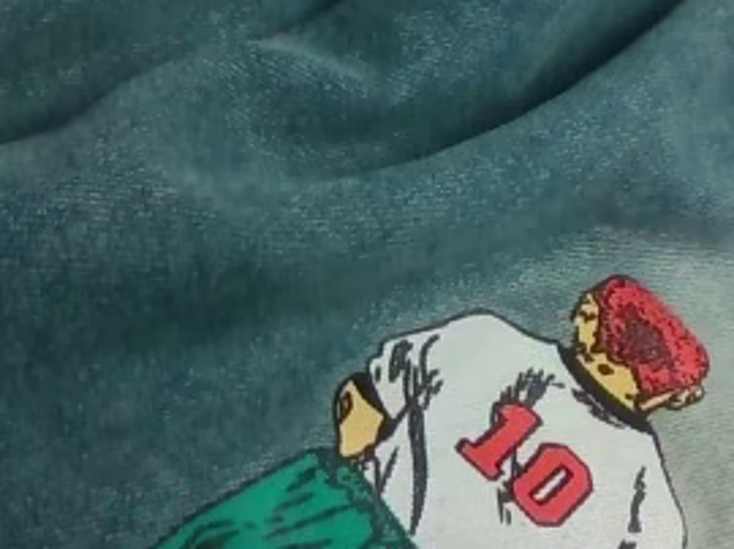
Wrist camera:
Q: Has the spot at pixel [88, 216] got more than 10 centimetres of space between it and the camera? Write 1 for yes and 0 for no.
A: 1
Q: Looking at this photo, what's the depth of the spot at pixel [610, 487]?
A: ~26.5 centimetres.
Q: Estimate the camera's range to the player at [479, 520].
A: ~24.7 centimetres.
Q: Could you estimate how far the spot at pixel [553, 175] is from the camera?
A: ~27.6 centimetres.
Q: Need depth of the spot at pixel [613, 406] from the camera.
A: ~27.5 centimetres.
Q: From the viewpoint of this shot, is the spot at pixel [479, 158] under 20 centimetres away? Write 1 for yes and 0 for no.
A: 0
